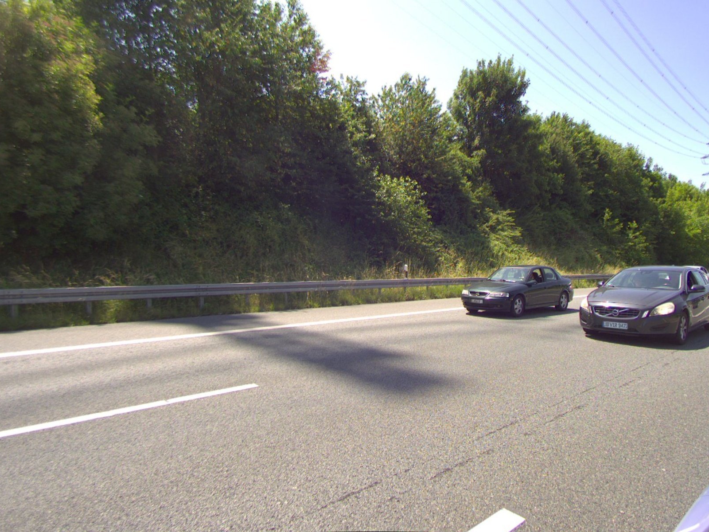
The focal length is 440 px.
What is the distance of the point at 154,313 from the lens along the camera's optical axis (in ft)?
36.8

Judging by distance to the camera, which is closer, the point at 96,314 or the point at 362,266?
the point at 96,314

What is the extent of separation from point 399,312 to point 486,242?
711 inches

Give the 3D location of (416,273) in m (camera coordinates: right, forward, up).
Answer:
(3.08, 21.49, -0.35)

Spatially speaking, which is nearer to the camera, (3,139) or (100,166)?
(3,139)

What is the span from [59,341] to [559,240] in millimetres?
38780

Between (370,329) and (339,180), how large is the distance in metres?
14.9

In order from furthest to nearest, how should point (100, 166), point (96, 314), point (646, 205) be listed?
1. point (646, 205)
2. point (100, 166)
3. point (96, 314)

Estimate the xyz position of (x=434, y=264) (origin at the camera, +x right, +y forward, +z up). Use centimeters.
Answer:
(423, 2307, 8)

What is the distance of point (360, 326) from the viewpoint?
992 centimetres

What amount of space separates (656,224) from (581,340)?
5079 centimetres

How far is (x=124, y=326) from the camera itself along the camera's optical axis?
9.85 meters

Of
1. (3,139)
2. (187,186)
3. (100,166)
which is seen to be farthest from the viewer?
(187,186)

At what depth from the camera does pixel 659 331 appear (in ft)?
25.0

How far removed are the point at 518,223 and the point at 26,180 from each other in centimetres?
3231

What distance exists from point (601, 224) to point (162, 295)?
46.5 metres

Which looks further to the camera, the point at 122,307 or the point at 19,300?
the point at 122,307

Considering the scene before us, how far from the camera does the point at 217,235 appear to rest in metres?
18.1

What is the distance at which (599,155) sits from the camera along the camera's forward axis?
4857cm

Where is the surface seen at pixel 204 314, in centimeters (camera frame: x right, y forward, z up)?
(-401, 1205, -126)

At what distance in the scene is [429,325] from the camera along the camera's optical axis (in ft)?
33.2

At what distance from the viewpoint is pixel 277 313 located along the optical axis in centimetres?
1231

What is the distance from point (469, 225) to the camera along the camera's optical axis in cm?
3070
